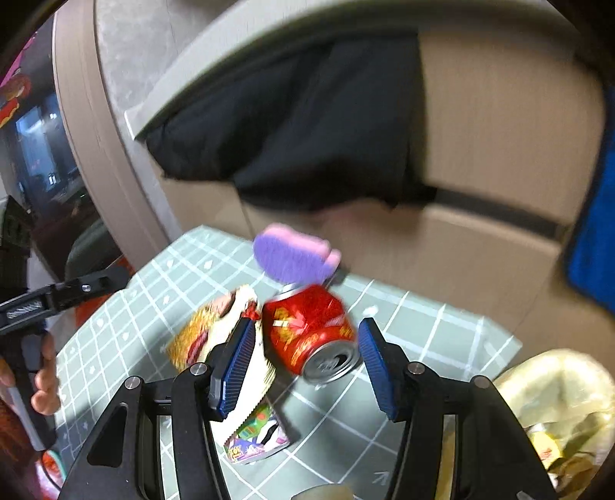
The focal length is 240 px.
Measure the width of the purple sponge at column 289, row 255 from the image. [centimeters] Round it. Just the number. 7
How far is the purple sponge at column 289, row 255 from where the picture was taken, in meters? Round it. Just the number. 0.28
